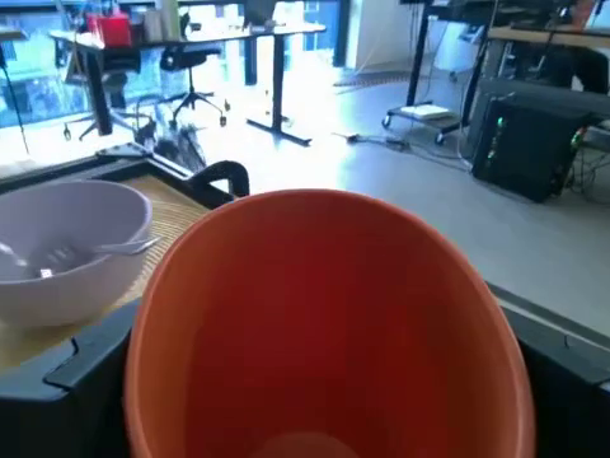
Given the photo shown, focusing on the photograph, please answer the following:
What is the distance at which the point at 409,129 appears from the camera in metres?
3.406

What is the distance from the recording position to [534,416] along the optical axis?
0.235 feet

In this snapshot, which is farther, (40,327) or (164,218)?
(164,218)

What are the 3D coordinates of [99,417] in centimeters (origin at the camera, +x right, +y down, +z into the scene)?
(-3.3, 3.0, 6.3)

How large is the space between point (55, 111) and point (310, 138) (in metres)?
1.873

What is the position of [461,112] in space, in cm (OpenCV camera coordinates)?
(126.3, -94.2, 345.6)

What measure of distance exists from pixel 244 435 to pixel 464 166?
2919mm

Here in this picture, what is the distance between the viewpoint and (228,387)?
12.5 cm

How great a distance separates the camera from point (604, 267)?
1896 millimetres

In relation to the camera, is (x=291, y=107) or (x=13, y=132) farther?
(x=291, y=107)

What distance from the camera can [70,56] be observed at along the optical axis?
2353 mm

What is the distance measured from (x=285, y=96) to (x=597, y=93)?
2.424 m

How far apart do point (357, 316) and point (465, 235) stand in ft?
6.800

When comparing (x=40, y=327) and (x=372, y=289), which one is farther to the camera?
(x=40, y=327)

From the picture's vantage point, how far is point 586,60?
241.8 cm

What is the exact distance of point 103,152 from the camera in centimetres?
55.9

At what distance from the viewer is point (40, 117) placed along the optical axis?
111.52 inches
